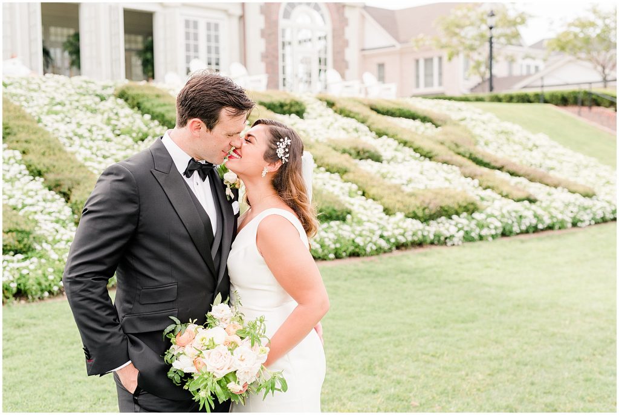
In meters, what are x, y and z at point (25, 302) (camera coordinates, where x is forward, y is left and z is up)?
(6.84, 3.31, -1.11)

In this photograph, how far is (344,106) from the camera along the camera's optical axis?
16.3 m

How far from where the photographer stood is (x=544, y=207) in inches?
489

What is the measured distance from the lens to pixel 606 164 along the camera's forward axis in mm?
17156

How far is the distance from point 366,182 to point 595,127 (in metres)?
13.4

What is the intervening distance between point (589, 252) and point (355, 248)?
427 centimetres

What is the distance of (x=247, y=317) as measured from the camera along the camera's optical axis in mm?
2838

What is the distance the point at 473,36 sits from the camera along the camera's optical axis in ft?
110

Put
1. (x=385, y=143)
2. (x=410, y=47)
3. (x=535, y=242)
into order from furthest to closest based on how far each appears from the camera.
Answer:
(x=410, y=47), (x=385, y=143), (x=535, y=242)

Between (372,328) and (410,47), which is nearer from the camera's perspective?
(372,328)

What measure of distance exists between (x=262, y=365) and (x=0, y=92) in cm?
1093

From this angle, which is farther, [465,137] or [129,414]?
[465,137]

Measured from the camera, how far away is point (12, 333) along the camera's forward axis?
19.3ft

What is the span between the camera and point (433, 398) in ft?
16.0

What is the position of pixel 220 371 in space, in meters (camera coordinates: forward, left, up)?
(2.42, 0.37, -0.68)

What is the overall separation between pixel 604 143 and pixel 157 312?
1985cm

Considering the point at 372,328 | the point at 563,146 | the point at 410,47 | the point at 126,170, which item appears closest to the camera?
the point at 126,170

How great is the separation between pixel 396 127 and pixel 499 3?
920 inches

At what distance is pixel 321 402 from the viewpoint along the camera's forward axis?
477cm

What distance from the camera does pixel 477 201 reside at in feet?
38.4

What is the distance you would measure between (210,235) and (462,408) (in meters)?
3.01

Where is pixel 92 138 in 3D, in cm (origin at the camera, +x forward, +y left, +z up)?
(1137, 422, 133)

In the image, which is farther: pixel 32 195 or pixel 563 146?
pixel 563 146
